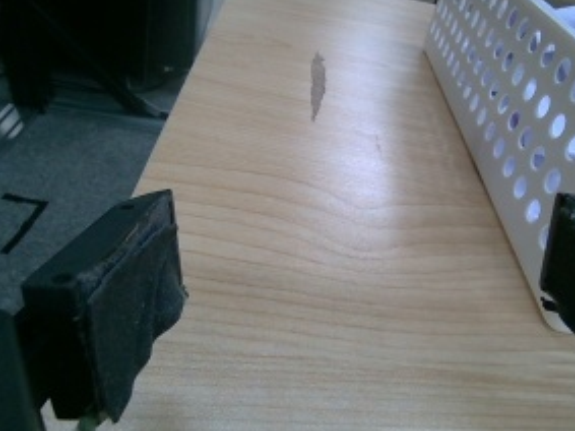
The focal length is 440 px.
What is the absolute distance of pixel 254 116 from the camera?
22.8cm

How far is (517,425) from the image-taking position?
0.128m

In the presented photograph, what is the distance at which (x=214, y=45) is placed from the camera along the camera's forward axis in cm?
28.2

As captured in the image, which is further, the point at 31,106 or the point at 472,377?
the point at 31,106

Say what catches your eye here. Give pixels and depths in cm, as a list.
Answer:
- dark scuff (317, 84): 26.8 cm

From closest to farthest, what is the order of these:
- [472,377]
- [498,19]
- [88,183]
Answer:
1. [472,377]
2. [498,19]
3. [88,183]

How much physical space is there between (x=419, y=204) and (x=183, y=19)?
53.12 inches

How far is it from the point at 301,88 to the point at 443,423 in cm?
19.5

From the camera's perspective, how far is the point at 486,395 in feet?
0.439

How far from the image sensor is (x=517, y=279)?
173 mm

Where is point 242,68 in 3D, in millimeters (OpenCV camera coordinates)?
(-26, -89, 266)

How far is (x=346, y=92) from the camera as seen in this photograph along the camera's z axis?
0.267m

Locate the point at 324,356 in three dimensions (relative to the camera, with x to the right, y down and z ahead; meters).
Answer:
(0.011, 0.043, 0.135)

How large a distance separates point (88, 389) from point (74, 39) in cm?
139.1

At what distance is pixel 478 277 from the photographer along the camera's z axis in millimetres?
170

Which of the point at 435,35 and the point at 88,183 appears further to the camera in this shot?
the point at 88,183

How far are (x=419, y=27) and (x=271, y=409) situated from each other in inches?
14.82

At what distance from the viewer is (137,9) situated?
1257 millimetres
